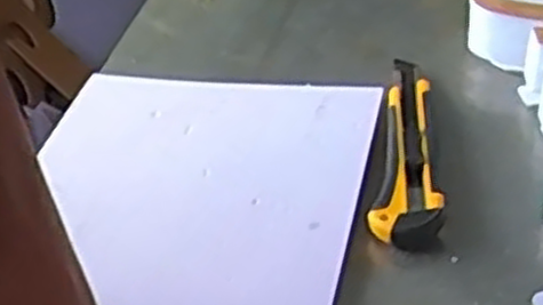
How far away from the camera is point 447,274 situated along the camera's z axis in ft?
1.646

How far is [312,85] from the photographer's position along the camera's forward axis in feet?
2.008

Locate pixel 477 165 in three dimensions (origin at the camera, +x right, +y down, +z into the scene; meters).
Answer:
(0.132, 0.008, 0.565)

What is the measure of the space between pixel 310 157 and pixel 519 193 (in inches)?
5.27

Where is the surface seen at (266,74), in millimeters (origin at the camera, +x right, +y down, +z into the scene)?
(-3, -56, 638)

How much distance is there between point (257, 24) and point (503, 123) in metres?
0.209

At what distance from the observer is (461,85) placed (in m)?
0.622

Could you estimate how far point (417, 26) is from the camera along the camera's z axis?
65.6 centimetres

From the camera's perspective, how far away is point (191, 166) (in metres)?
0.589

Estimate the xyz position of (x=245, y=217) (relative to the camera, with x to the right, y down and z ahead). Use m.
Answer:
(-0.016, 0.040, 0.547)

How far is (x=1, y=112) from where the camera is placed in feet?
1.017

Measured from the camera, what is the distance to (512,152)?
1.901 ft

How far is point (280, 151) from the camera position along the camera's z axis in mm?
576

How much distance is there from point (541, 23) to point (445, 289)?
21.7cm

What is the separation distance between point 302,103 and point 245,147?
0.053 meters

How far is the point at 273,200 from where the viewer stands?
21.47 inches

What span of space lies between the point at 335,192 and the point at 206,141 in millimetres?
100
